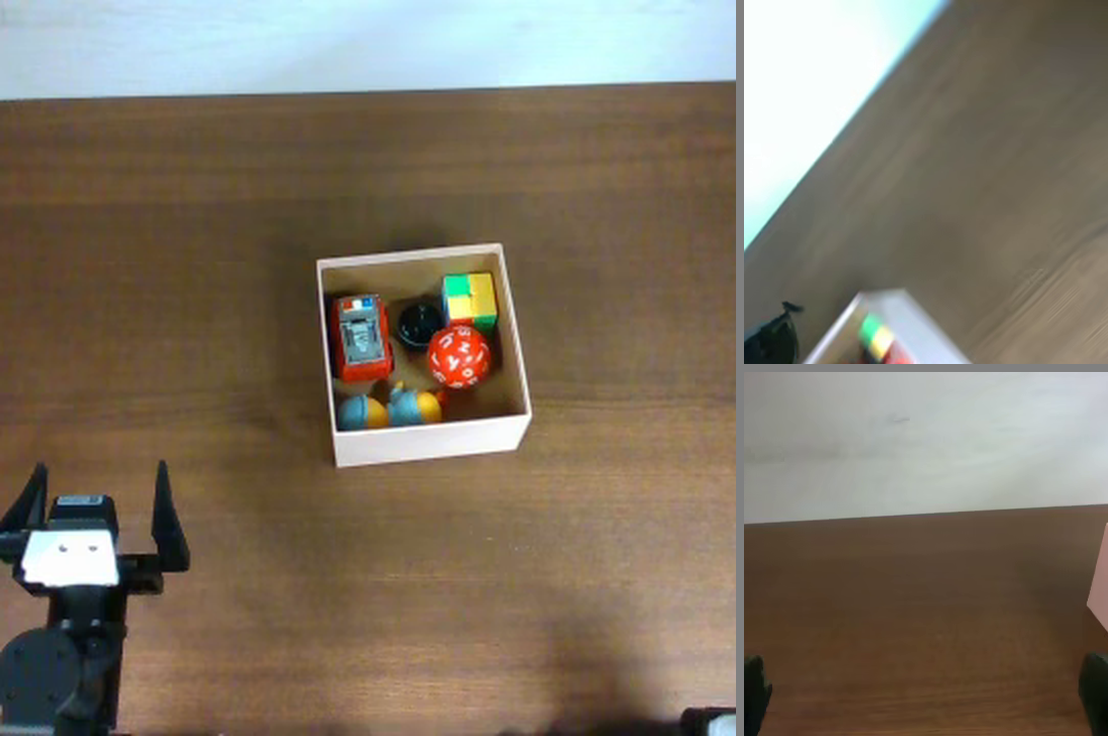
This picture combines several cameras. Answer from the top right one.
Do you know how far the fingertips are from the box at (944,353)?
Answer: Around 38.6 centimetres, I'd say.
